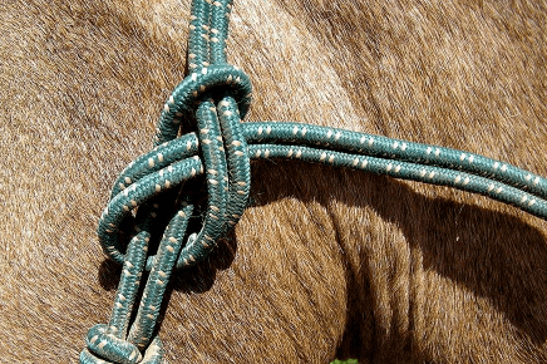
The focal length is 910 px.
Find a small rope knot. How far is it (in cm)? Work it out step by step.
Pixel: (191, 161)
Endpoints: (123, 261), (241, 70)
Apparent size = √((241 − 123)² + (261 − 70)²) = 225 px
Real size ≈ 7.4 cm
Depth = focal length × real size ÷ apparent size = 910 × 7.4 ÷ 225 = 29.9 cm
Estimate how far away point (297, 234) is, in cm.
32.1
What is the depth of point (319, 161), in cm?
30.9
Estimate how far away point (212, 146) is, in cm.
29.8
